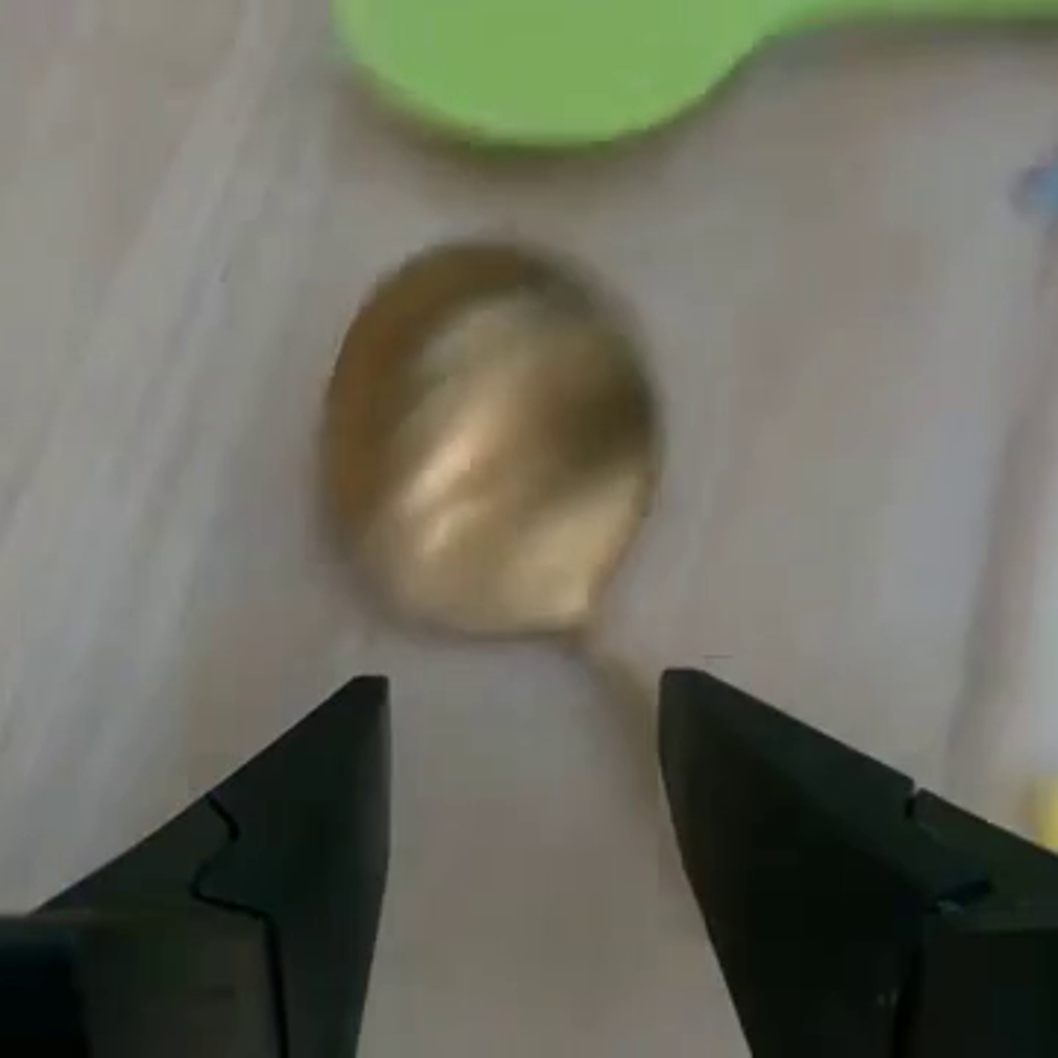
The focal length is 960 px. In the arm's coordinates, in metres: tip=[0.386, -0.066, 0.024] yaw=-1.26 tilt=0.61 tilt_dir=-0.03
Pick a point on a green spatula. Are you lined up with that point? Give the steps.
Green spatula: pixel (518, 72)
Going straight down, the gripper lands at: (457, 715)
Offset right in the picture: about 0.007 m
Offset up in the picture: about 0.098 m
Picture right, in the arm's axes = (cos(yaw), sin(yaw)) = (cos(-1.26), sin(-1.26)) = (0.306, -0.952)
Picture up, in the arm's axes = (-sin(yaw), cos(yaw)) = (0.952, 0.306)
Move = offset right * picture right + offset up * picture up = 0.007 * (0.306, -0.952) + 0.098 * (0.952, 0.306) = (0.095, 0.023) m
New position = tip + move = (0.386, -0.066) + (0.095, 0.023) = (0.481, -0.043) m
Length of the move = sqrt(0.095^2 + 0.023^2) = 0.098 m
Lined up (within 0.02 m)? 0.098 >= 0.02, so no
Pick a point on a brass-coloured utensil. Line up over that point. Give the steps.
Brass-coloured utensil: pixel (492, 407)
Going straight down, the gripper lands at: (457, 715)
Offset right in the picture: about 0.004 m
Offset up in the picture: about 0.045 m
Picture right, in the arm's axes = (cos(yaw), sin(yaw)) = (cos(-1.26), sin(-1.26)) = (0.306, -0.952)
Picture up, in the arm's axes = (-sin(yaw), cos(yaw)) = (0.952, 0.306)
Move = offset right * picture right + offset up * picture up = 0.004 * (0.306, -0.952) + 0.045 * (0.952, 0.306) = (0.044, 0.010) m
New position = tip + move = (0.386, -0.066) + (0.044, 0.010) = (0.430, -0.056) m
Length of the move = sqrt(0.044^2 + 0.010^2) = 0.045 m
Lined up already (within 0.02 m)? 0.045 >= 0.02, so no
